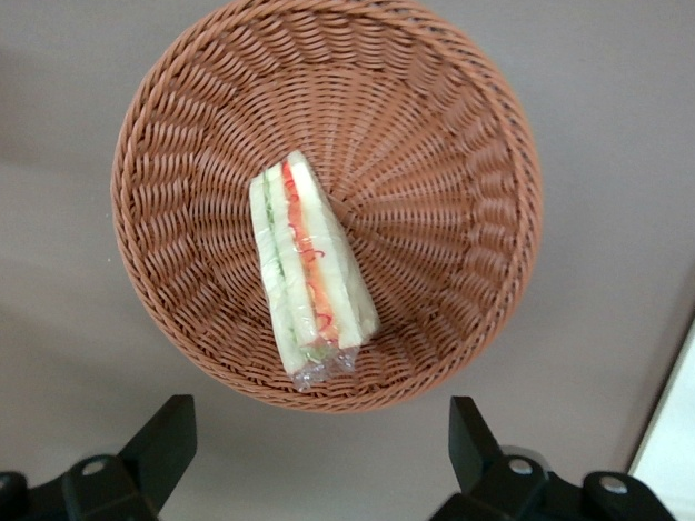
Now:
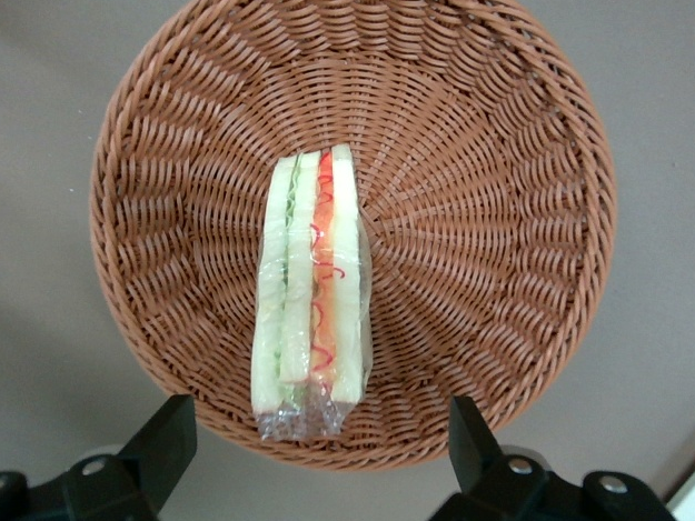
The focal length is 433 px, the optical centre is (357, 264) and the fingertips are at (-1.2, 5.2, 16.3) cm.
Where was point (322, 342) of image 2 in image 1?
[320, 309]
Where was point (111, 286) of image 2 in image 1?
[146, 294]
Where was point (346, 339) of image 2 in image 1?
[337, 301]
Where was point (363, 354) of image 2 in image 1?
[356, 308]
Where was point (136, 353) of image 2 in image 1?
[175, 344]
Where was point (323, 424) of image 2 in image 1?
[338, 367]
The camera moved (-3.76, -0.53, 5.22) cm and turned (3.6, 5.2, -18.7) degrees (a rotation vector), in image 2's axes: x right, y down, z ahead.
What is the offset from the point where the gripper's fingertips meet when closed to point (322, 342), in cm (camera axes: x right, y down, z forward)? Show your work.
Same point in image 1: (320, 309)
Lens distortion: small
Corrected for the turn = (320, 309) rotated by (-3.6, -5.2, 18.7) degrees = (263, 316)
Parallax in x = 263 − 322 = -59 px
Pixels from centre = 263 − 357 = -94 px
Depth = (focal length × move right − pixels from centre × move ahead) / parallax = (433 × (-3.76) − (-94) × 5.22) / (-59) = (-1628.08 − (-490.68)) / (-59) = -1137.4 / (-59) = 19.3 cm
Right of the camera = (x − centre x) × depth / focal length = (322 − 357) × 19.3 / 433 = -1.6 cm
Down from the camera = (y − centre y) × depth / focal length = (342 − 264) × 19.3 / 433 = 3.5 cm
From the fingertips = (right, down, depth) − fingertips = (-1.6, 3.5, 19.3) − (-1.2, 5.2, 16.3) = (-0.4, -1.7, 3.0) cm
Between the fingers? no
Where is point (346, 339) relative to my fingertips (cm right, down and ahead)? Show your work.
Same point in image 1: (337, 301)
Lens distortion: small
Corrected for the turn = (337, 301) rotated by (-3.6, -5.2, 18.7) degrees = (282, 314)
Parallax in x = 282 − 346 = -64 px
Pixels from centre = 282 − 357 = -75 px
Depth = (focal length × move right − pixels from centre × move ahead) / parallax = (433 × (-3.76) − (-75) × 5.22) / (-64) = (-1628.08 − (-391.5)) / (-64) = -1236.58 / (-64) = 19.3 cm
Right of the camera = (x − centre x) × depth / focal length = (346 − 357) × 19.3 / 433 = -0.5 cm
Down from the camera = (y − centre y) × depth / focal length = (339 − 264) × 19.3 / 433 = 3.3 cm
From the fingertips = (right, down, depth) − fingertips = (-0.5, 3.3, 19.3) − (-1.2, 5.2, 16.3) = (0.7, -1.9, 3.0) cm
Between the fingers? no
